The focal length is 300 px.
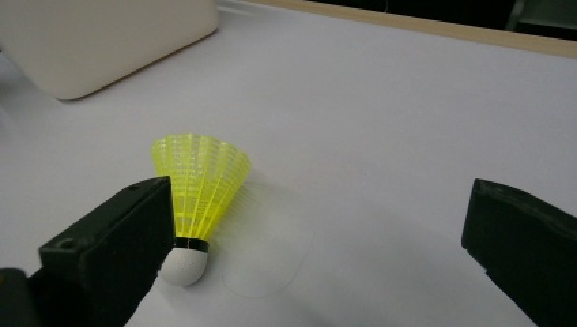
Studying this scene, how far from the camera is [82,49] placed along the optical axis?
311mm

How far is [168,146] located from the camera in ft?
0.578

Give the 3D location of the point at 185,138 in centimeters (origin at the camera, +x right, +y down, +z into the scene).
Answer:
(-6.0, -1.5, 17.4)

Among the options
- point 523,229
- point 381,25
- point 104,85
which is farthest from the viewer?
point 381,25

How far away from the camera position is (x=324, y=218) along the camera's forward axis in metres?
0.188

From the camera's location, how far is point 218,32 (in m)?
0.433

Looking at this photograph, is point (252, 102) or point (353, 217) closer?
point (353, 217)

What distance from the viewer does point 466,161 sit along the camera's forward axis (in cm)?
20.3

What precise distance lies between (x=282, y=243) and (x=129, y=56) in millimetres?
305

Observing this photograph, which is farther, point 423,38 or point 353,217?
point 423,38

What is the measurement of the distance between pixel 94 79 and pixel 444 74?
0.373 meters

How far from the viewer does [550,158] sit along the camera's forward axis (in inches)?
7.69

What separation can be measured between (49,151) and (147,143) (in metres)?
0.100

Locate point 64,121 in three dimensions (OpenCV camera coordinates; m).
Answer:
(-0.238, -0.044, 0.312)

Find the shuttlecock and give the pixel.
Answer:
(198, 198)

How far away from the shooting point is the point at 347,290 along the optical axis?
15.5cm

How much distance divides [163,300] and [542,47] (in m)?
0.412

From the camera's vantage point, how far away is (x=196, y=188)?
17.0 cm
